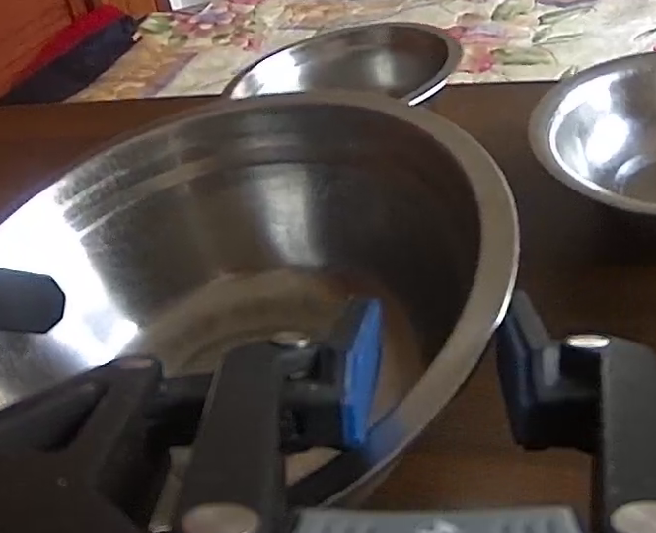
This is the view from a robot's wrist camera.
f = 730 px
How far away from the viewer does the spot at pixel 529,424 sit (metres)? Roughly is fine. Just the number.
0.09
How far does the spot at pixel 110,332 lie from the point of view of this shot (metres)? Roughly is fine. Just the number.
0.21
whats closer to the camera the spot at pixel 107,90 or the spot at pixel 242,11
spot at pixel 107,90
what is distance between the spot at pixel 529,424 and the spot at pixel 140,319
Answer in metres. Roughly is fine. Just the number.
0.14
